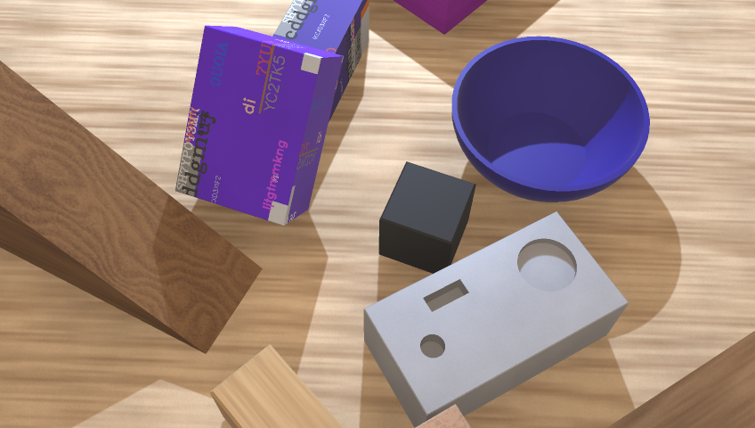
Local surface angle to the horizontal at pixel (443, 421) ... 0°
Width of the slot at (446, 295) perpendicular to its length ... 0.9 cm
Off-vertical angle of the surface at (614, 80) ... 12°
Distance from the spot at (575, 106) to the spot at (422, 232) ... 15.2 cm
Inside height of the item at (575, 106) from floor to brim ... 4.1 cm
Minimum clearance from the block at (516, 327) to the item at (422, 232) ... 1.0 cm
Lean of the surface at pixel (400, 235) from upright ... 0°
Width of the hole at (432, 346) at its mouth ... 1.2 cm
